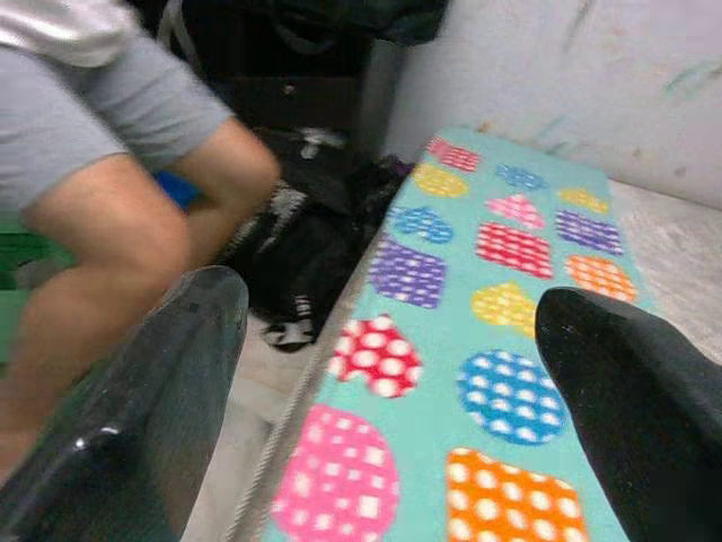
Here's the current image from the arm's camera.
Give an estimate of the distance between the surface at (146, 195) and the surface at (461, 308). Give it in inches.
17.4 inches.
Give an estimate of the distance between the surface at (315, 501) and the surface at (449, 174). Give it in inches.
30.1 inches.
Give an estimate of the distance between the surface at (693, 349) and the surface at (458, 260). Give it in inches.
27.5 inches.
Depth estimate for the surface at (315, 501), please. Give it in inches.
15.9 inches.
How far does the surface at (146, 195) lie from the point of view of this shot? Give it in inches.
21.8 inches.
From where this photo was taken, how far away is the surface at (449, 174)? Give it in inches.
39.6 inches.
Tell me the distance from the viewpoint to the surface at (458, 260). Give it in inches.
30.0 inches.
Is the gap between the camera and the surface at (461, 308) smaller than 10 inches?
No.
